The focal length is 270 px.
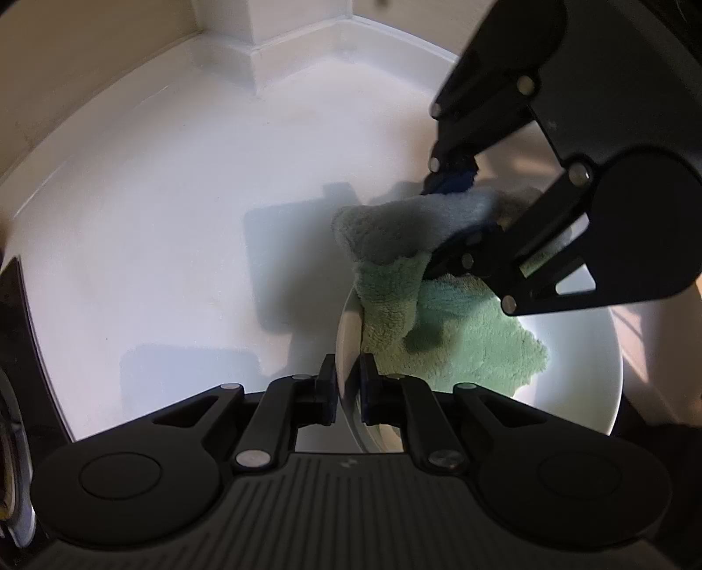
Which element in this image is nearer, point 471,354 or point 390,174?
point 471,354

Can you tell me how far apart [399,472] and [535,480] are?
1.19 inches

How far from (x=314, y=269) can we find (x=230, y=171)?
0.147m

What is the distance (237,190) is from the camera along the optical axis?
22.9cm

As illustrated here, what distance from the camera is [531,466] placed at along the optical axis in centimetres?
4.1

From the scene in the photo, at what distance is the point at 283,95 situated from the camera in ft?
0.948

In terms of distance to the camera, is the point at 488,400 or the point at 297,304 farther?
the point at 297,304

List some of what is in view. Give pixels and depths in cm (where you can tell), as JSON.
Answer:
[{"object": "white countertop", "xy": [176, 219], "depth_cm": 21.7}, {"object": "white glazed ceramic bowl", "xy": [579, 395]}]

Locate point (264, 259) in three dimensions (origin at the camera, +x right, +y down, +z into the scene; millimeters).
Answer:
(-63, -26, 203)

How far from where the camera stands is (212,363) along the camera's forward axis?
170 millimetres

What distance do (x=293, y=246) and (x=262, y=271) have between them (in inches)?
1.22

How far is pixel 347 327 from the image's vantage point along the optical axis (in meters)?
0.133

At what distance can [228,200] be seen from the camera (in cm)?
22.5

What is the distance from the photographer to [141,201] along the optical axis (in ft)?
0.742

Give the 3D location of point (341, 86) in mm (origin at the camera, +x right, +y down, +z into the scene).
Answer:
(-8, -274, 290)

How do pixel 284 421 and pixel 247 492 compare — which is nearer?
pixel 247 492

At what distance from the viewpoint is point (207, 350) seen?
0.569ft

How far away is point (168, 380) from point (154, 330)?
4.2 centimetres
